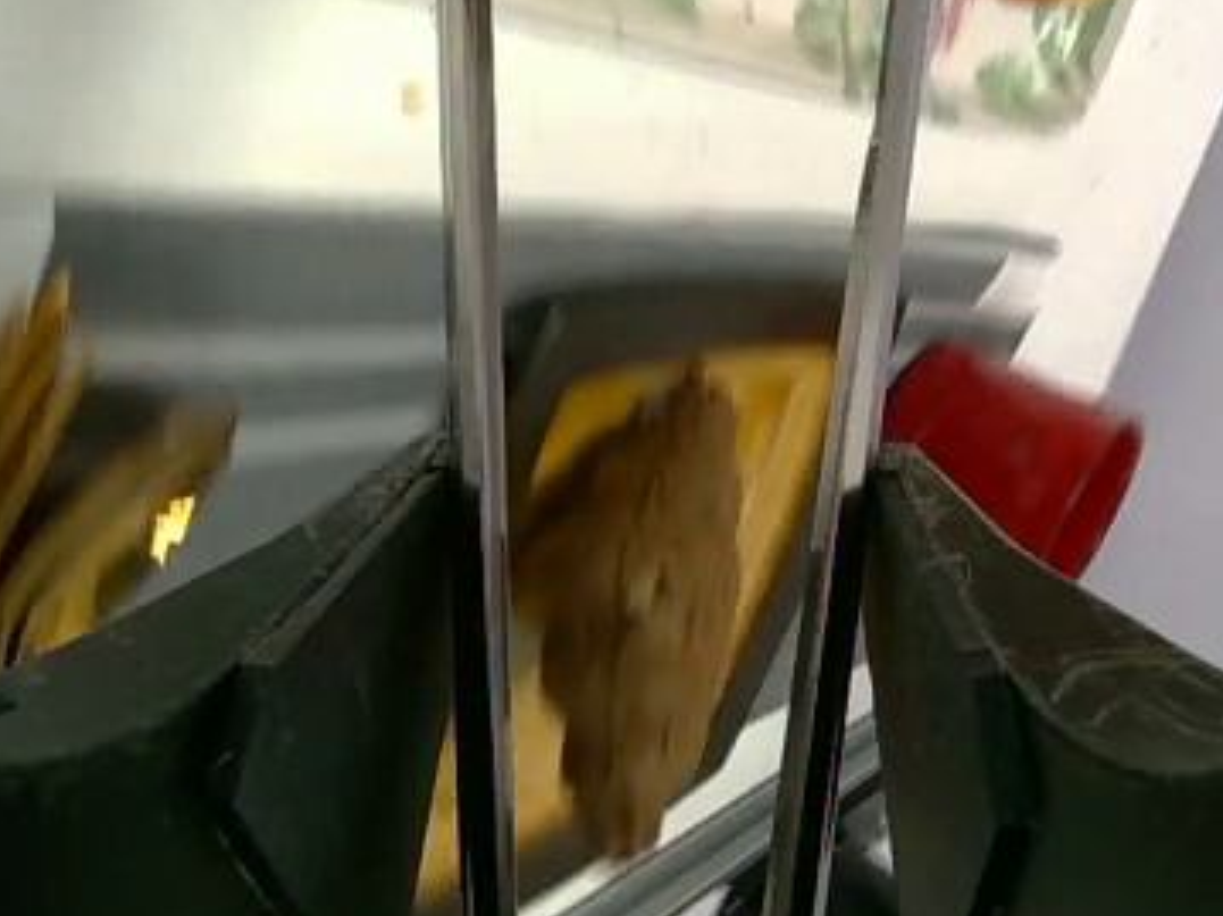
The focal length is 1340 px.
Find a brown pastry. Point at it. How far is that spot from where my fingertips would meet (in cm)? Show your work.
Where the fingertips would meet: at (661, 470), depth ≈ 14.9 cm
Brown pastry: at (625, 563), depth ≈ 31.5 cm
Ahead = object depth − fingertip depth = 31.5 − 14.9 = 16.6 cm
Right of the fingertips ≈ -1.5 cm
Down from the fingertips ≈ 4.1 cm
Straight-line distance = √(ahead² + right² + down²) = √(16.6² + (-1.5)² + 4.1²) = 17.2 cm
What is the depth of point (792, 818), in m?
0.141
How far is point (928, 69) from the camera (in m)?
0.434
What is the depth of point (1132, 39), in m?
0.606
